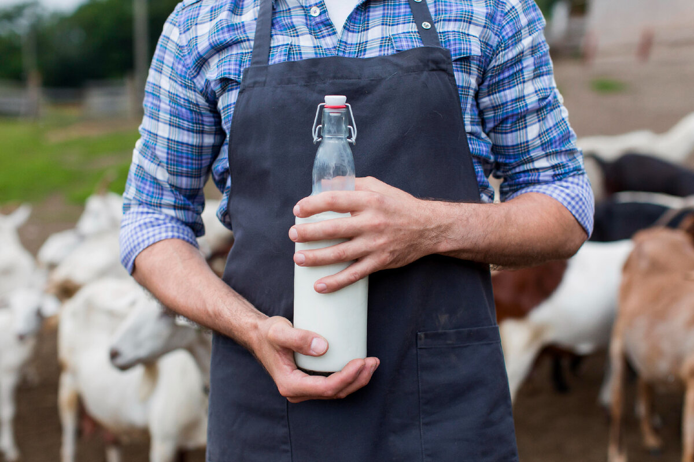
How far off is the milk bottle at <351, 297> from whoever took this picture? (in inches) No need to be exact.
It's 44 in away.
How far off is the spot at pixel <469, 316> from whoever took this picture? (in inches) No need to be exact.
It's 47 in away.
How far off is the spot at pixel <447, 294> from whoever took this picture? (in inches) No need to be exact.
It's 47 in away.
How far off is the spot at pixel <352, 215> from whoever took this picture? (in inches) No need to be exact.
It's 42 in away.
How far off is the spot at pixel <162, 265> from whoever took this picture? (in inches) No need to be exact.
It's 51 in away.
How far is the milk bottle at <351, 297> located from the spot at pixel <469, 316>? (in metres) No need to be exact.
Roughly 0.18 m.
